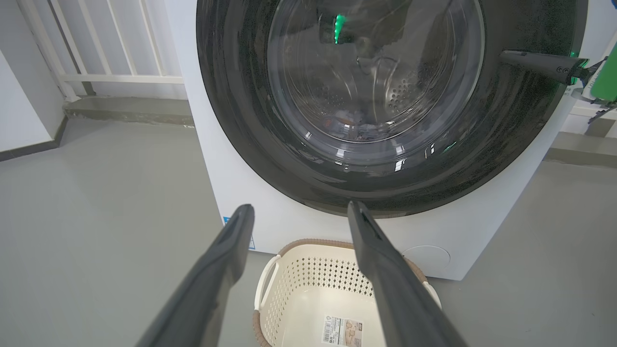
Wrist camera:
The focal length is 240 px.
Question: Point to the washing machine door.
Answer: (506, 126)

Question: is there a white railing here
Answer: Yes

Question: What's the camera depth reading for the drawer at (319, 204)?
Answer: Drawer not visible

